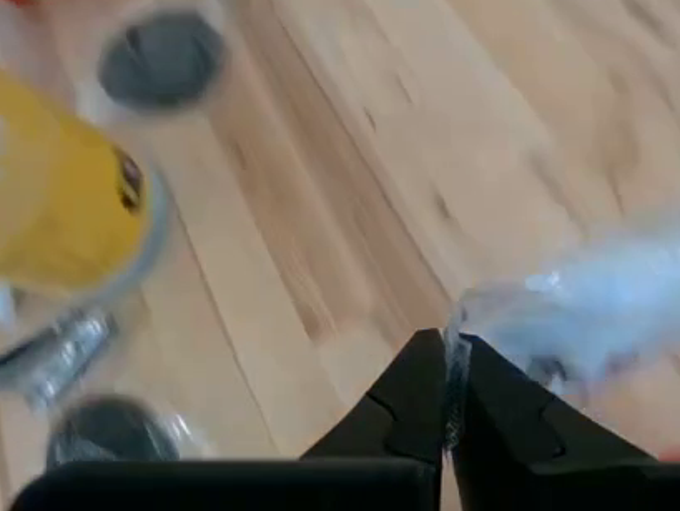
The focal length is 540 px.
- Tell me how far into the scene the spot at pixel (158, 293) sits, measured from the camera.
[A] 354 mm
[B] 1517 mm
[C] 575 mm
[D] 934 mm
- A
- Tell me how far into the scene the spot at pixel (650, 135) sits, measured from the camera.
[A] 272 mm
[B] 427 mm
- A
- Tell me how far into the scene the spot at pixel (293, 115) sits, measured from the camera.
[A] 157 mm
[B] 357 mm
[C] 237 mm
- B
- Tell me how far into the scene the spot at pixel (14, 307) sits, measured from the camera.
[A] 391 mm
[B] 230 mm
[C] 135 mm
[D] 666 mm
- A
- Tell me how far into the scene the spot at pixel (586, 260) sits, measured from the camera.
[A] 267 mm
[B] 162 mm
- A
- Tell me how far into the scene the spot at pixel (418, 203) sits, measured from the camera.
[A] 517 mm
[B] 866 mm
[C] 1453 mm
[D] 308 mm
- D
